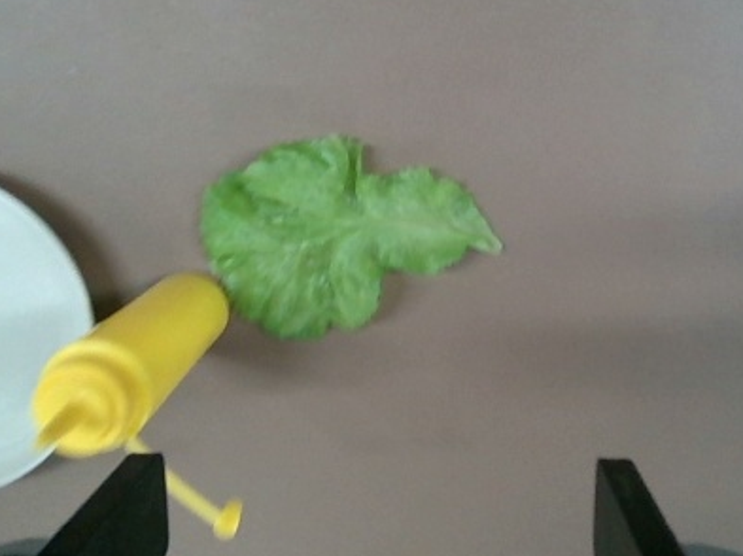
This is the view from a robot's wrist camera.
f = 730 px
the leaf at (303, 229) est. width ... 0.098 m
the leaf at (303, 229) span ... 0.142 m
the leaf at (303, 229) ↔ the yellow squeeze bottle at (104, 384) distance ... 0.153 m
